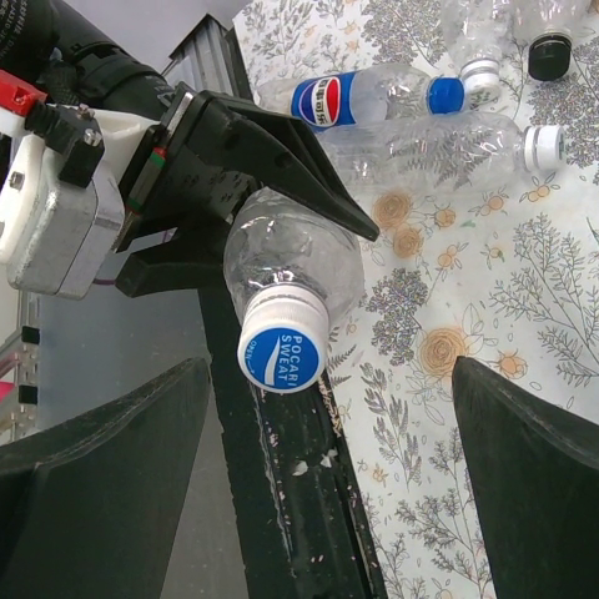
(1) Is the claw left of the blue cap near (447,92)? (yes/no)
Solution: yes
(2) Seen from the wrist camera, is moving the blue cap near (447,92) toward the blue-labelled bottle near (293,273) a move to the right or to the left?
Solution: left
(3) Which side is the dark cap near (549,53) on compared to the blue-labelled bottle near (293,273) in the image, right or left?
Solution: right
(4) If the white ribbed cap near (286,323) stays put, does the gripper need to shift left to align with it? (yes/no)
Solution: yes
(5) To reach the blue cap near (447,92), which vertical direction in the picture must the white ribbed cap near (286,323) travel?
Solution: up
